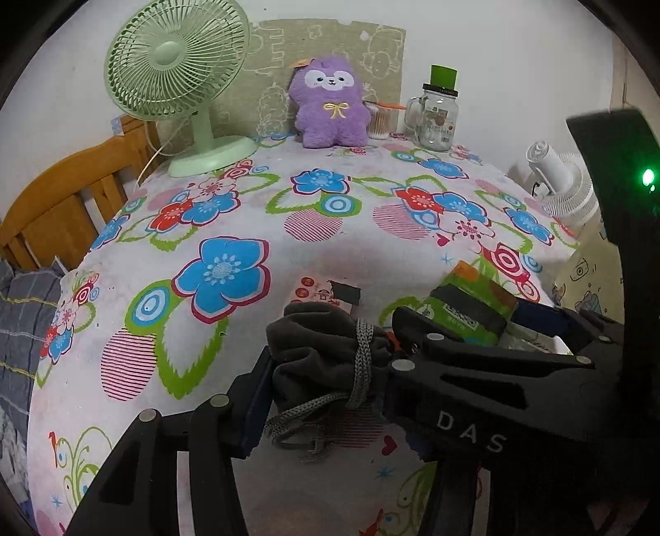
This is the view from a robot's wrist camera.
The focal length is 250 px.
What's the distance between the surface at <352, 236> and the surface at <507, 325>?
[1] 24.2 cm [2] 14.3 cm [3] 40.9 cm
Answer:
[2]
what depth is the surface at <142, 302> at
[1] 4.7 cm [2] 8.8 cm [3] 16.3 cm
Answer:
[3]
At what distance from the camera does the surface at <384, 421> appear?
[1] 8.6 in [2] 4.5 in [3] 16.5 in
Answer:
[2]
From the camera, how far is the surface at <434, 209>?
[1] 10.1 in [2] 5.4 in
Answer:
[1]
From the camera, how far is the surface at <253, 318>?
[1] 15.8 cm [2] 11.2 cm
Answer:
[1]
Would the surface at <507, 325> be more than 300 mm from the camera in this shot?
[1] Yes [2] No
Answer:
[2]
